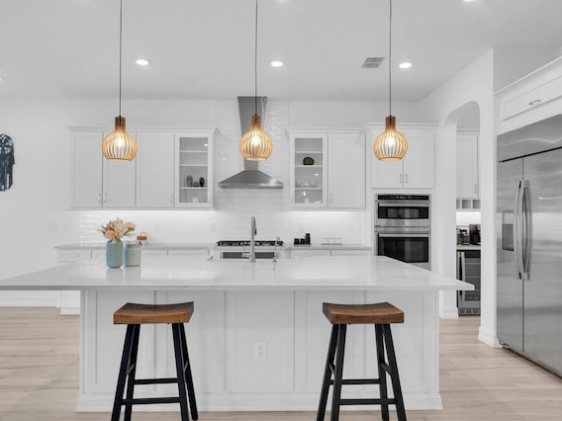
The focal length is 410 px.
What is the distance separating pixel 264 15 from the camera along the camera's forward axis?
339 centimetres

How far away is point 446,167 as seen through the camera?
17.1ft

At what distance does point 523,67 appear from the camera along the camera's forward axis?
4089mm

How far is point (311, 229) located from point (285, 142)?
1.30 m

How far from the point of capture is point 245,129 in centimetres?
563

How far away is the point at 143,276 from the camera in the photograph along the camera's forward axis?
8.27 ft

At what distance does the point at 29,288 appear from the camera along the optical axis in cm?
220

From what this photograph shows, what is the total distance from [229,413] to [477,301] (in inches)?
155

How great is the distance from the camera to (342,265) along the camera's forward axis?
3138 millimetres

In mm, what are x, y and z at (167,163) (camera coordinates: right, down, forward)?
(-1509, -625, 5412)

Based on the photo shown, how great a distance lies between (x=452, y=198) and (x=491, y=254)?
53.1 inches

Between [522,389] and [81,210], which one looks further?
[81,210]

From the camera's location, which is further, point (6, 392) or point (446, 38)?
point (446, 38)

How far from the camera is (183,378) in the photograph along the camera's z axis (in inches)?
87.4

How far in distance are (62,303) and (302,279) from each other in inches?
157

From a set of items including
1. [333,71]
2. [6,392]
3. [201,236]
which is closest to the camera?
[6,392]

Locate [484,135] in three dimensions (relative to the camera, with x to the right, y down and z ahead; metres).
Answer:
(2.07, -0.76, 4.20)

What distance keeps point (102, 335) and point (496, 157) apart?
12.4 feet

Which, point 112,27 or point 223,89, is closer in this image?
point 112,27

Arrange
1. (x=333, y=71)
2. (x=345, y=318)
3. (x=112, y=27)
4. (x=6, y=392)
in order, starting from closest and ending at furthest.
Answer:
(x=345, y=318)
(x=6, y=392)
(x=112, y=27)
(x=333, y=71)

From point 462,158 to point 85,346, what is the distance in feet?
17.1

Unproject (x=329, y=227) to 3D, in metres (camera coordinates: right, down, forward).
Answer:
(0.70, 0.25, 5.85)

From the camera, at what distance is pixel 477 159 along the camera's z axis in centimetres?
578
